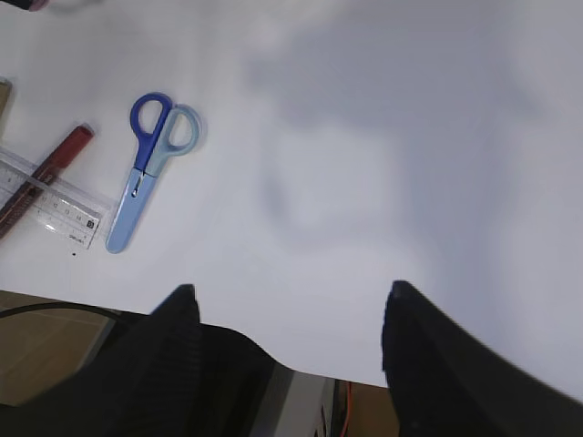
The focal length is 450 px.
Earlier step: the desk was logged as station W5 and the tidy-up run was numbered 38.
What's the range from the camera to the blue scissors at (145, 168), in mm? -> ~321mm
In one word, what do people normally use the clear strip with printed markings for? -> Measuring
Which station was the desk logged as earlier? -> Station W5
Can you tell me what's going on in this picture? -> A pair of blue scissors, a clear ruler and a dark red pen-like object lie on the left side of a white tabletop, with two dark gripper fingers at the bottom edge.
I need to center on the blue scissors at (145, 168). Shift left or right? -> Left
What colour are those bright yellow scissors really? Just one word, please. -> Blue
